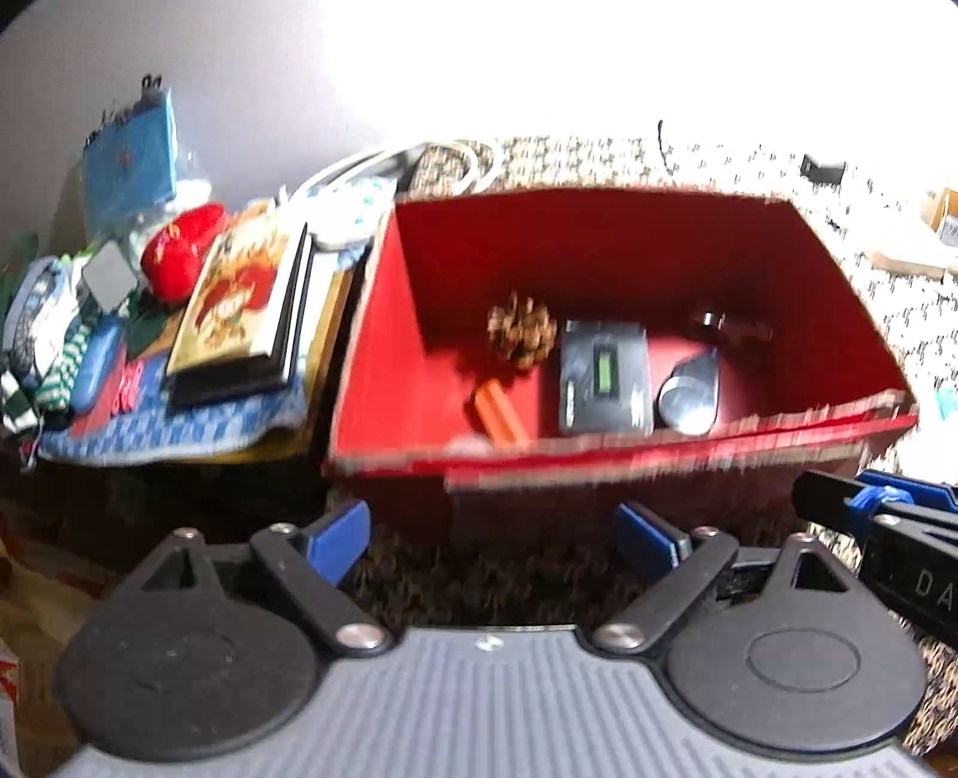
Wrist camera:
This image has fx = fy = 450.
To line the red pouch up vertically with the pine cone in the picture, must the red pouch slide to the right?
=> yes
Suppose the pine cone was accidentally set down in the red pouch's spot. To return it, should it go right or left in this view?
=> right
